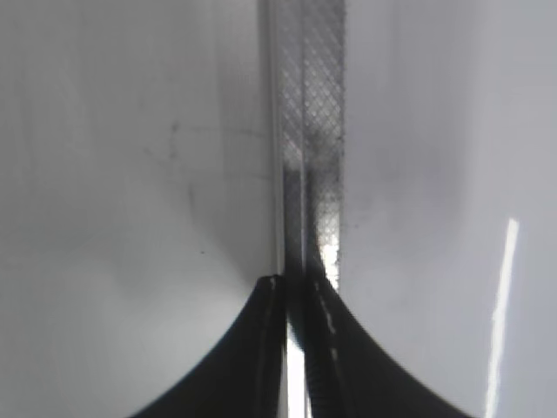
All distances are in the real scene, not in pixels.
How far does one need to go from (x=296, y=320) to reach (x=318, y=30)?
0.250ft

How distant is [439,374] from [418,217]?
5.5 cm

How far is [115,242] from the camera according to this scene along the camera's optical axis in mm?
112

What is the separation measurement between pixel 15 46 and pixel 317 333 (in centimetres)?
9.4

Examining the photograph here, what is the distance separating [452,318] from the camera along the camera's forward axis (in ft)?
0.429

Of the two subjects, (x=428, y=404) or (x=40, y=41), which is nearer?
(x=428, y=404)

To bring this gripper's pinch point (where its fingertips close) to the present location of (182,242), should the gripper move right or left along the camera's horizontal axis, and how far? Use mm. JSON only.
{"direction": "left", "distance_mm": 28}

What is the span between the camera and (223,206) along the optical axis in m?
0.112

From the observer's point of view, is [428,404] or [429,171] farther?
[429,171]

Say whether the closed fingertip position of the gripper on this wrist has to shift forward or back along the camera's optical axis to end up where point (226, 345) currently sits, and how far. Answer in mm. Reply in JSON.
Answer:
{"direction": "back", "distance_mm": 38}

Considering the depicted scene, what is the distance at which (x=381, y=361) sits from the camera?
3.04 inches

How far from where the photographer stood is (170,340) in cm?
12.4

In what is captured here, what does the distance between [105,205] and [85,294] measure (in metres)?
0.027

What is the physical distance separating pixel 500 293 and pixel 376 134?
6.5cm

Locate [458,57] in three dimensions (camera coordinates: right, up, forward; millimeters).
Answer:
(48, 36, 114)

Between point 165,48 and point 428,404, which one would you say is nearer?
point 428,404

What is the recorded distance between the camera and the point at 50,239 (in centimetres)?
10.9

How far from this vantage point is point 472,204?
0.398ft

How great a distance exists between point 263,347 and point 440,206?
0.067 m

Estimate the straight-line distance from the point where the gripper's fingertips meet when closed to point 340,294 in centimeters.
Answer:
1.6

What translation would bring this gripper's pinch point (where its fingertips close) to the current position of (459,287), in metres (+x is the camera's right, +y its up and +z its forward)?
(0.052, 0.004, 0.008)

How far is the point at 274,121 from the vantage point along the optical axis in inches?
4.23

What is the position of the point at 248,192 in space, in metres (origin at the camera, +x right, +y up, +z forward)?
(-0.008, 0.000, 0.112)

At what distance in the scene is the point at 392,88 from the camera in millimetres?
110

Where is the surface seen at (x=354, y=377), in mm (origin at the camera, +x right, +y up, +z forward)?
(13, -30, 72)
